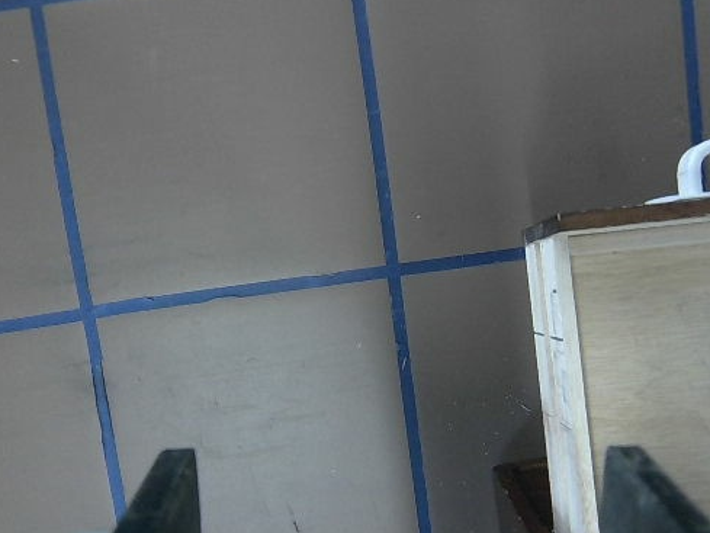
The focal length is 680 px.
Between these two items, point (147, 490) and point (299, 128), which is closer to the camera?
point (147, 490)

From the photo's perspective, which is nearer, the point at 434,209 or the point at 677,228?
the point at 677,228

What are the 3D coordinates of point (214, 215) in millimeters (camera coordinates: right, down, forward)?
(-107, -39, 518)

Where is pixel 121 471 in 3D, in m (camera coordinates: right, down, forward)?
(-0.185, 0.162, 0.530)

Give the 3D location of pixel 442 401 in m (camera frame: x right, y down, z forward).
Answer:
(0.068, 0.106, 0.527)

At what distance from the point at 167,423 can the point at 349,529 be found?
0.546 ft

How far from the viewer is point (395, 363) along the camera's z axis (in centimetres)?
52.5

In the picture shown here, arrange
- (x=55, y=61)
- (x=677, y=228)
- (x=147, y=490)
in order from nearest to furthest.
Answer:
(x=147, y=490) < (x=677, y=228) < (x=55, y=61)

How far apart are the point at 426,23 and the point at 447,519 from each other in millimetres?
382

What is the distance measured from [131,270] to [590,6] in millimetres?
398

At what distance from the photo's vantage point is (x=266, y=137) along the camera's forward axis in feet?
1.690

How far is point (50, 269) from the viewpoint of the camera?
20.48 inches

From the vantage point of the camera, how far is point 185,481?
0.131 m

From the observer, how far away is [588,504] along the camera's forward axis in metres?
0.354

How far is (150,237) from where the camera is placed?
1.703ft

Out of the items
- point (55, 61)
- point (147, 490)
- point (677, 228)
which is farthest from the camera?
point (55, 61)

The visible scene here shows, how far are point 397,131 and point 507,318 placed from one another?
0.545 feet

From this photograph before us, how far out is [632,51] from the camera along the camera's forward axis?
512 mm

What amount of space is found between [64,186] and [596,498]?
42.5 cm

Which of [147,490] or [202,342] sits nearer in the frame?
[147,490]

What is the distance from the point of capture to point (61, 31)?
1.674 feet

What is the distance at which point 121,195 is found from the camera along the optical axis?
51.7 cm

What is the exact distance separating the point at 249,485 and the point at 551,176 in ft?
1.101
